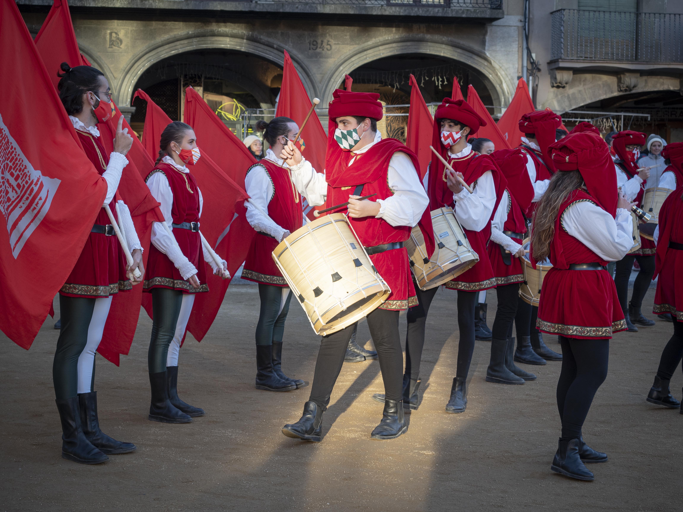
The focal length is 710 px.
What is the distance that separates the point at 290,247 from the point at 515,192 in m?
2.64

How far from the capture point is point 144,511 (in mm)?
3074

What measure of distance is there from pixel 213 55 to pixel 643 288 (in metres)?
14.0

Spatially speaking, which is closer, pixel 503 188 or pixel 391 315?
pixel 391 315

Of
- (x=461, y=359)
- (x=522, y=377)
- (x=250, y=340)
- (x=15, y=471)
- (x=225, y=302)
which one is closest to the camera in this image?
(x=15, y=471)

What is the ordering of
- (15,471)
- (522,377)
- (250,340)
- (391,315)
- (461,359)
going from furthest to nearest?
(250,340) > (522,377) > (461,359) > (391,315) > (15,471)

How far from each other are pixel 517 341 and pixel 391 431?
2592mm

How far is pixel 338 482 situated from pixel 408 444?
29.2 inches

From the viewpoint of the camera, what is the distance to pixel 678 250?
194 inches

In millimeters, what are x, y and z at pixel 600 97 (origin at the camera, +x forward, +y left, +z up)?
(18500, -6705, 4111)

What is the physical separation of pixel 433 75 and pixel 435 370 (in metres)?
14.6

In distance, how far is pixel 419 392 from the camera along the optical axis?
5.31 m

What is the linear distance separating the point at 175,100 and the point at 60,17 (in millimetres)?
16083

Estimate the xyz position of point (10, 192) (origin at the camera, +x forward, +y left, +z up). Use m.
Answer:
(3.51, 1.63, 0.31)

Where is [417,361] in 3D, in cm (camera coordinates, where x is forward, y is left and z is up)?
(486, -52, -72)

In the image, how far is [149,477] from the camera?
11.4 ft

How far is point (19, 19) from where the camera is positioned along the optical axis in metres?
3.47

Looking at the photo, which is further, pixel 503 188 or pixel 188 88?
pixel 188 88

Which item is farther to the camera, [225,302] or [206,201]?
[225,302]

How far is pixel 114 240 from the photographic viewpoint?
3.76 m

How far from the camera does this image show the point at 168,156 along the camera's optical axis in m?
4.59

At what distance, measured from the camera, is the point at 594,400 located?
514 cm

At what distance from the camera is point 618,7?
1883cm
